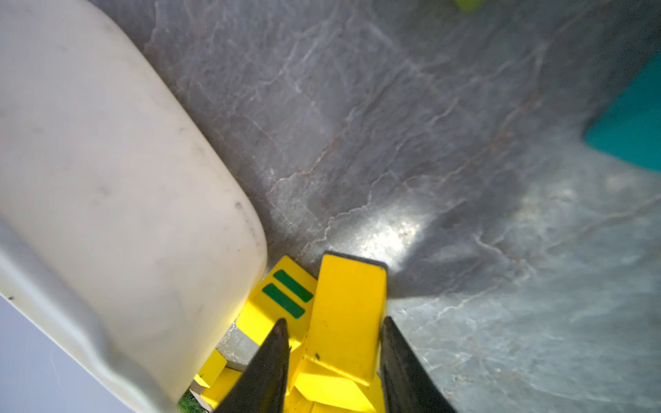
Prompt: Does the end effector have to travel left to line up with the white plastic tub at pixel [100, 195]? Write 1 for yes and 0 for no.
Response: 1

Prompt: up or down, gripper frame, gripper line to the white plastic tub, how far
No need to be exact. Answer in a sentence.
Response: It's 6 centimeters up.

